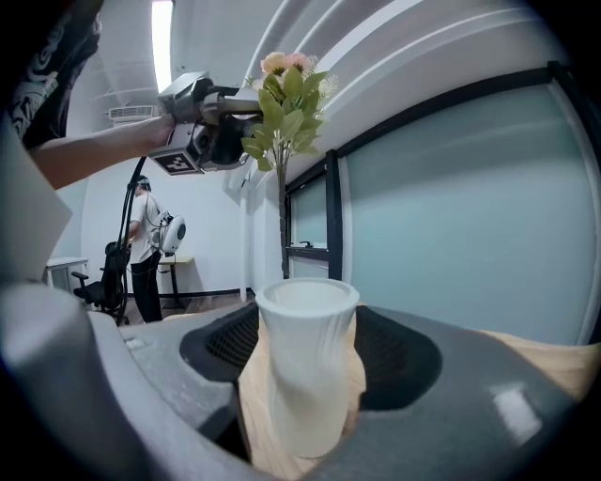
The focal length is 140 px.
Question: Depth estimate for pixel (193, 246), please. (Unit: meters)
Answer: Roughly 2.156 m

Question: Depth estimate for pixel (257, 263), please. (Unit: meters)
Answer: Roughly 2.123 m

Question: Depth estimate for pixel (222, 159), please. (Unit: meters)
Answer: Roughly 0.179 m

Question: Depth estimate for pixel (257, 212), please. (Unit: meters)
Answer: Roughly 2.156 m

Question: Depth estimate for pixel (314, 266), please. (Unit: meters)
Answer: Roughly 1.470 m

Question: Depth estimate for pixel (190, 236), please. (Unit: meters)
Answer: Roughly 2.126 m

